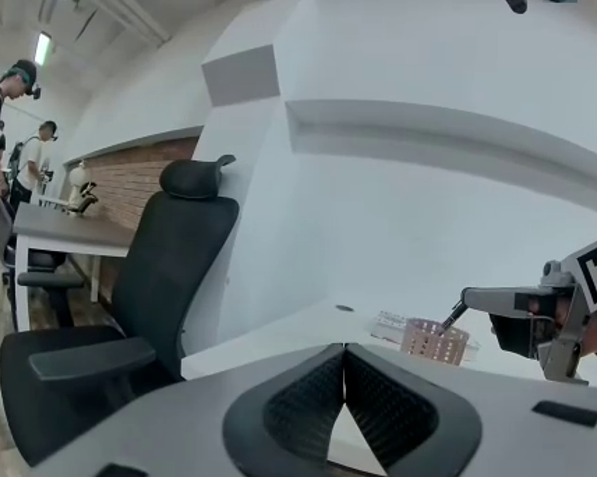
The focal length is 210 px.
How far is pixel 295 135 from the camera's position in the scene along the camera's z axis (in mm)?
900

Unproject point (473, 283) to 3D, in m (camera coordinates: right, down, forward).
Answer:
(0.590, 0.162, 0.556)

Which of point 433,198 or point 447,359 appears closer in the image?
point 447,359

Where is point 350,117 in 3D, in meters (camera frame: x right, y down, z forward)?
(0.196, -0.492, 0.763)

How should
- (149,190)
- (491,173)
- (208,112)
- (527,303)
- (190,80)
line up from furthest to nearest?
1. (149,190)
2. (190,80)
3. (208,112)
4. (491,173)
5. (527,303)

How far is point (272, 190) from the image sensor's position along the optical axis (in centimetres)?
84.6

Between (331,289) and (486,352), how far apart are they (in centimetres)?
54.5

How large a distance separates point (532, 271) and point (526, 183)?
0.337m

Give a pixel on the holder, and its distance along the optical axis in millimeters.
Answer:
(435, 341), 201 millimeters

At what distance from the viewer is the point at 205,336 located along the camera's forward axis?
2.405 feet

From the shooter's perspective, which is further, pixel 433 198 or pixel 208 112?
pixel 208 112

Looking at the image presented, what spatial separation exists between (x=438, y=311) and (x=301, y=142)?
2.908 ft

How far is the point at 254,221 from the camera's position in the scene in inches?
31.23

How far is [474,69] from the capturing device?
47.5 cm

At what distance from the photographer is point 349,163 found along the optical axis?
2.609 feet

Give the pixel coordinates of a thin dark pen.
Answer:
(454, 314)

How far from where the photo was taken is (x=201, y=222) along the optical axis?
0.629 m

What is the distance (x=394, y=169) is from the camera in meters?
0.715

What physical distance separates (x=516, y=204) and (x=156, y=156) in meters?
2.146
